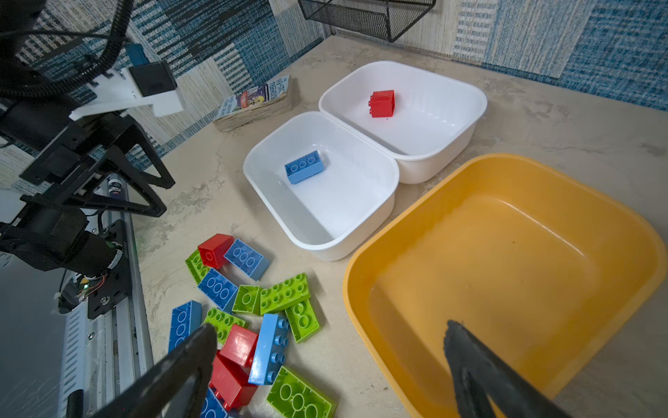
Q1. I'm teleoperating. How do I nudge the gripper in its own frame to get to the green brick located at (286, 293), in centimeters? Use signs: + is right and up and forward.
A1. [-5.1, -13.3, 15.2]

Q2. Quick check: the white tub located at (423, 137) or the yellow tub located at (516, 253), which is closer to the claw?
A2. yellow tub

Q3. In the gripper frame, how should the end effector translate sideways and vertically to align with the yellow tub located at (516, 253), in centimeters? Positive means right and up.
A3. [20.9, -7.4]

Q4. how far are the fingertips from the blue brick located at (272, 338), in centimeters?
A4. 19.6

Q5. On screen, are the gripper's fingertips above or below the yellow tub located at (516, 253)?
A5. below

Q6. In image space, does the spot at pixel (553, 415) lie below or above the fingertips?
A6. below

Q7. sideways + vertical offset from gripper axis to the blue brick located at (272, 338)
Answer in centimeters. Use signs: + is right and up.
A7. [-6.1, -15.2]

